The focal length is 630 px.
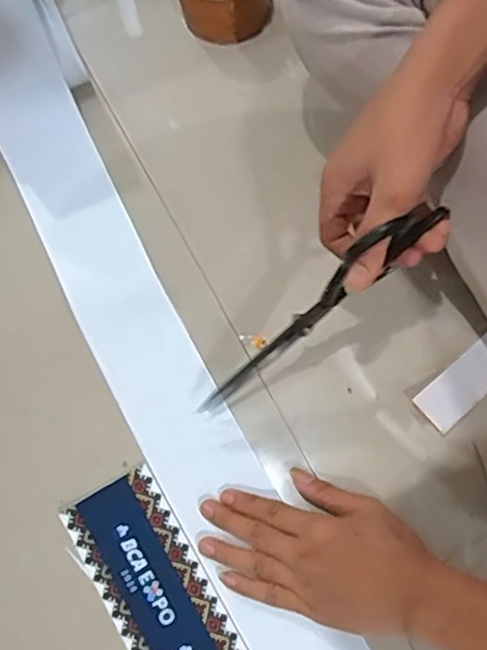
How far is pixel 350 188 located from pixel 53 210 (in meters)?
0.29

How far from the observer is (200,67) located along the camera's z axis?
0.65m

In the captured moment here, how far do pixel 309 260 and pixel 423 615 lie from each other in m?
0.30

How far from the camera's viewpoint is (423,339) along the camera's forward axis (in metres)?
0.51

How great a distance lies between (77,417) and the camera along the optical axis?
20.78 inches

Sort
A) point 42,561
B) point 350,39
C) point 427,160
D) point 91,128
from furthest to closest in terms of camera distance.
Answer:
point 91,128 > point 42,561 > point 350,39 > point 427,160

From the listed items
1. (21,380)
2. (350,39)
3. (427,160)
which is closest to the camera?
(427,160)

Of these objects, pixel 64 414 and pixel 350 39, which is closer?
pixel 350 39

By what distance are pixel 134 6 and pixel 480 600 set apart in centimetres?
61.5

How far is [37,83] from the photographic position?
59.3 centimetres

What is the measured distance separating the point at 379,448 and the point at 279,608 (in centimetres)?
14.2

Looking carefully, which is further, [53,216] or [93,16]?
[93,16]

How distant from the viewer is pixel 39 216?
0.58 metres

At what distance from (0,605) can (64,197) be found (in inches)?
13.25

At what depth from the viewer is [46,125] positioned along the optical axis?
600 millimetres

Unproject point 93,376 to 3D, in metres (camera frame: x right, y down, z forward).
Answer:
(-0.121, 0.045, 0.539)

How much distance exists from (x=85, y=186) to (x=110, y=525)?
0.29 metres

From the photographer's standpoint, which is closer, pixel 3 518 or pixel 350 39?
pixel 350 39

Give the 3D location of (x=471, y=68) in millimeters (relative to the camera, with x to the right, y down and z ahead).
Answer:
(131, -145, 364)

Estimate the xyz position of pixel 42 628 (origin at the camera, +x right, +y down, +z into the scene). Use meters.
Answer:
(-0.149, 0.227, 0.474)

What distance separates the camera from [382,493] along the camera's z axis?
469 mm

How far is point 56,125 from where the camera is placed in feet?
1.98

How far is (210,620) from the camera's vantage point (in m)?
0.45
